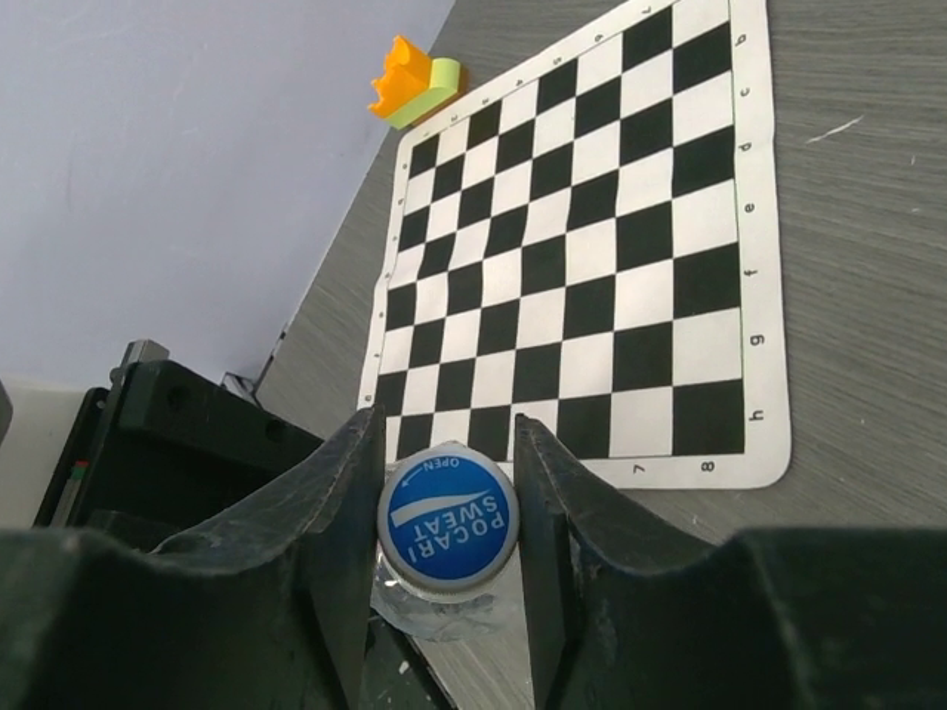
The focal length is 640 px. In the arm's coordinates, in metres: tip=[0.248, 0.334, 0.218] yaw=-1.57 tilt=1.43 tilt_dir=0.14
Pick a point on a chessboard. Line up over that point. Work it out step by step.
Chessboard: pixel (580, 302)
Where the gripper would land: (781, 551)
Error right in the image ≈ -0.082 m
Error up in the image ≈ 0.160 m
Image right, in the arm's axes = (cos(yaw), sin(yaw)) = (cos(-1.57), sin(-1.57)) = (0.001, -1.000)
Image up, in the arm's axes = (-sin(yaw), cos(yaw)) = (1.000, 0.001)
Move = error right * image right + error up * image up = -0.082 * (0.001, -1.000) + 0.160 * (1.000, 0.001) = (0.160, 0.082) m
Goal = tip + move = (0.248, 0.334) + (0.160, 0.082) = (0.408, 0.416) m
Distance to move = sqrt(0.160^2 + 0.082^2) = 0.180 m
Already lined up (within 0.02 m)? 0.180 >= 0.02, so no
